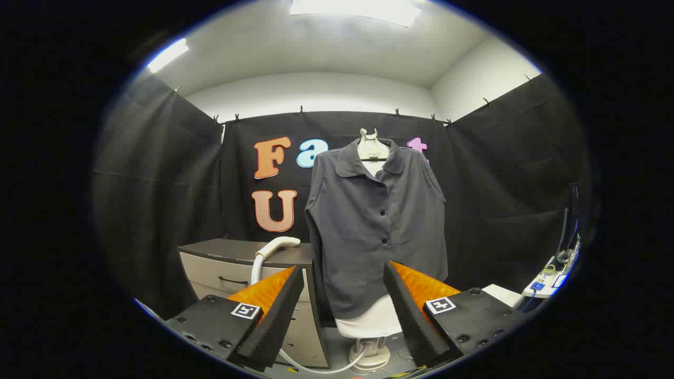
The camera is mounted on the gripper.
Find the distance between the low cabinet at (x=231, y=263) and the camera. I need it in centimeters.
=> About 46 cm
Tell me how far it is between the dark grey shirt at (x=376, y=221) and the white mannequin torso at (x=370, y=321). I need it in centimeters.
=> About 45 cm
what depth is the dark grey shirt at (x=376, y=221) at
I need it in centimeters.
=> About 54 cm
What's the depth to the spot at pixel (x=273, y=309) in centimeters?
=> About 7 cm
How far does the white mannequin torso at (x=370, y=321) lie from the point of view of this shot in centimeters?
=> About 47 cm
the depth at the spot at pixel (x=257, y=107) in centimeters?
=> About 143 cm
